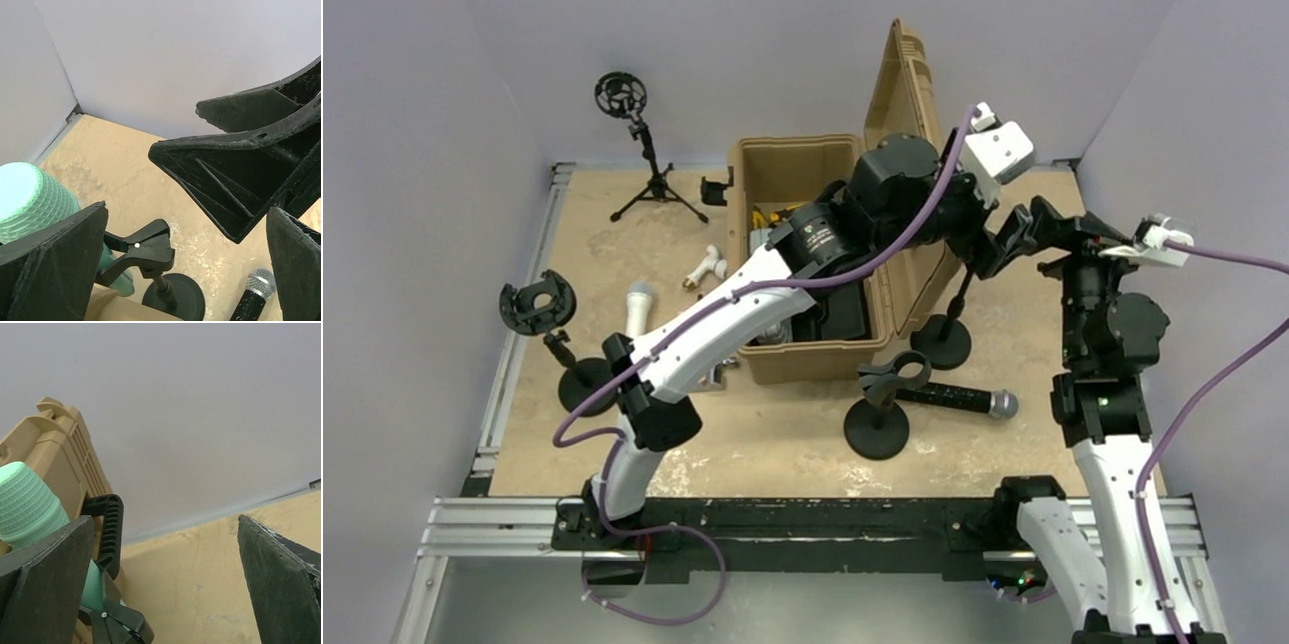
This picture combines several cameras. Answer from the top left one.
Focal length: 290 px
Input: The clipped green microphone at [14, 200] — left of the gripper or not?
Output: yes
